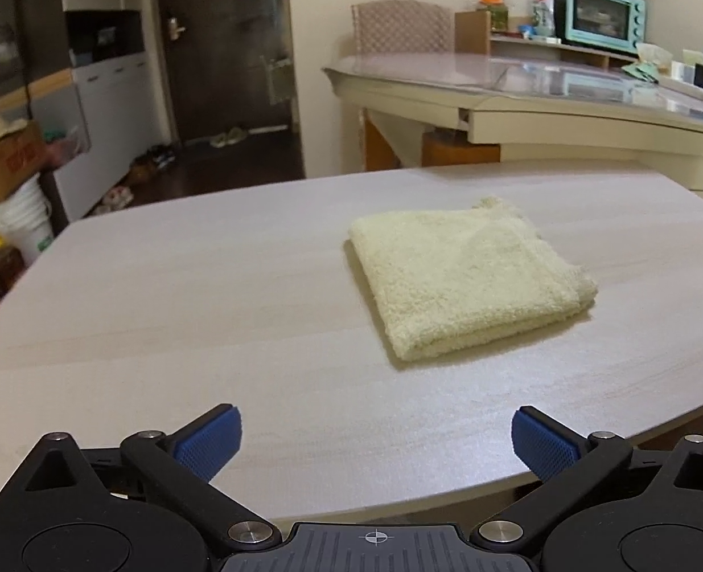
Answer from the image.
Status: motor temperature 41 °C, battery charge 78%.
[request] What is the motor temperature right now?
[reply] 41 °C
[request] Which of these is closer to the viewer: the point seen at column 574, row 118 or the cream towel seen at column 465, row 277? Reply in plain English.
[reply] The cream towel is closer to the camera.
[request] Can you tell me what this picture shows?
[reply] A folded cream towel lies on a pale table in front of a gripper, with another table, a teal oven and a dark door in the background.
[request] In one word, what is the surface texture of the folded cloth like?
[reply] Fluffy
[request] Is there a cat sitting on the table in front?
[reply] No, there is no cat on the table.
